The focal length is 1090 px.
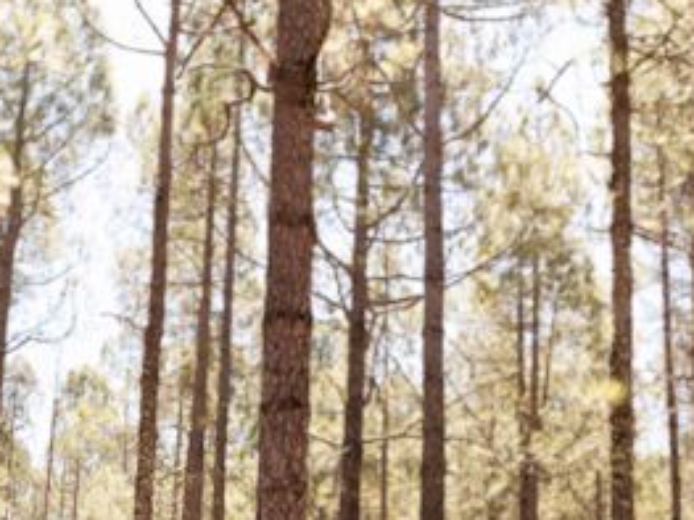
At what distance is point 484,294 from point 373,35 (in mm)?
3977

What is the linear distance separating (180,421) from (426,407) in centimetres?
1167

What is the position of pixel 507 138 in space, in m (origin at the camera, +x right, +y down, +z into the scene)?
(2.23, -1.64, 15.56)

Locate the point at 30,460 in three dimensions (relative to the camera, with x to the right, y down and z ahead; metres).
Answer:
(-10.78, 6.83, 36.45)

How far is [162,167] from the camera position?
11438 millimetres

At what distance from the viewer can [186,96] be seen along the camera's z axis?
10167 mm

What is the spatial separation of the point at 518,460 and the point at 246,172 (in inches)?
257

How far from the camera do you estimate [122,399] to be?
90.4ft

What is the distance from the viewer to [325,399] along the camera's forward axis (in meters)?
22.0

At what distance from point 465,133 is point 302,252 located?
8.61 metres

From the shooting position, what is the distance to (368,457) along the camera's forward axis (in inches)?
1022

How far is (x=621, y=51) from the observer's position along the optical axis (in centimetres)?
921

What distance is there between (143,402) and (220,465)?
304 inches

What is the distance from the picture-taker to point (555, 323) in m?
20.1

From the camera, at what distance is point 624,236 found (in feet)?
28.5

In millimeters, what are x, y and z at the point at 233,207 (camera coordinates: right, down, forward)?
(-1725, -764, 16737)

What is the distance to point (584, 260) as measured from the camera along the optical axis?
1905cm
